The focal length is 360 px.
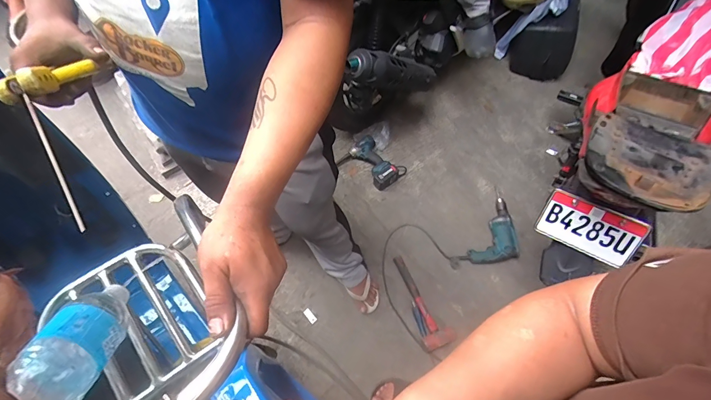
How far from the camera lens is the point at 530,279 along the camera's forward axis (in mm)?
1450

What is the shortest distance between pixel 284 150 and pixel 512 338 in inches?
11.58

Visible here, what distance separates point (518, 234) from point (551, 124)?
1.922 feet

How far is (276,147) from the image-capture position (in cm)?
40.4

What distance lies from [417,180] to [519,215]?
475 mm

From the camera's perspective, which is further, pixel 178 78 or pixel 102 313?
pixel 178 78

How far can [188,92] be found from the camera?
0.531 m

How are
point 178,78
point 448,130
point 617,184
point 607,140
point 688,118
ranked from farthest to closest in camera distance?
point 448,130
point 688,118
point 607,140
point 617,184
point 178,78

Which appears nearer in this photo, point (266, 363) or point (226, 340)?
point (226, 340)

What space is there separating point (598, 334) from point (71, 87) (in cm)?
67.3

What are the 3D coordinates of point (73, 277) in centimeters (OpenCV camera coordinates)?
(-83.8, 22.9, 106.5)

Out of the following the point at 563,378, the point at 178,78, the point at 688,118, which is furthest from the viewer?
the point at 688,118

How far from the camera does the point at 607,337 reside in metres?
0.281

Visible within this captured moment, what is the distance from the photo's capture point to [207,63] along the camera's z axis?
492mm

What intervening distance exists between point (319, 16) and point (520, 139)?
150.3 cm

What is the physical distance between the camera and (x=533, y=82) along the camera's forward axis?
6.088 ft

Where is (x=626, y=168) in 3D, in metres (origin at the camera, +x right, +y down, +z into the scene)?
(0.529, -0.062, 0.700)

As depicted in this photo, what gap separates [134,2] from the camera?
1.387 feet

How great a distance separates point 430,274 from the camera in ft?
4.595

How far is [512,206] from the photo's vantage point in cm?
162.6

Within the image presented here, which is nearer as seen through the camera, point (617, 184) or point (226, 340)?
point (226, 340)

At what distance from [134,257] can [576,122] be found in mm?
1759

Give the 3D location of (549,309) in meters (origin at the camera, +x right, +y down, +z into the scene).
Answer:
(0.172, 0.096, 0.317)
